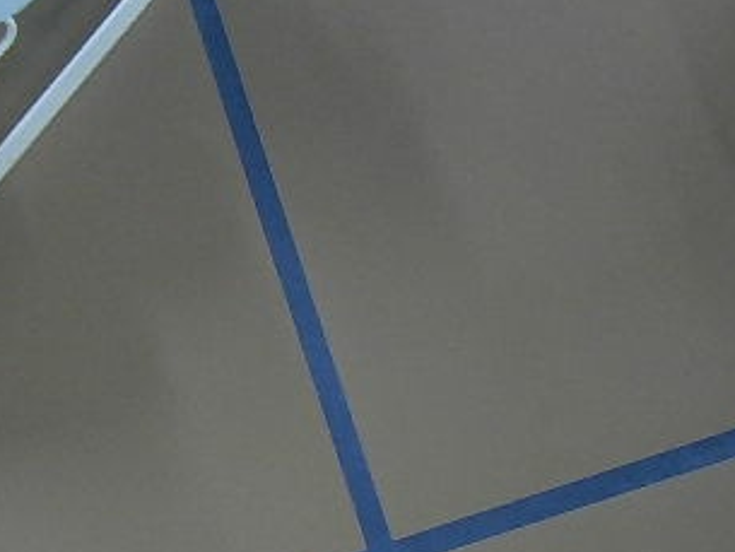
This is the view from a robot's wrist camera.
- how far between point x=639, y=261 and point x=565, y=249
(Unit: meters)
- 0.03 meters.
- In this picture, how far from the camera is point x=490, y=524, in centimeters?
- 40 centimeters.
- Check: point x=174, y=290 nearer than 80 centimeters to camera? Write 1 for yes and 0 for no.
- 1
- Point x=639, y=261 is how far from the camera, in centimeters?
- 42 centimeters.
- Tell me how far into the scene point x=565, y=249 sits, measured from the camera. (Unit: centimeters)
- 42 centimeters.
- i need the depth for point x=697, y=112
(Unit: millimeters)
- 426 millimeters.
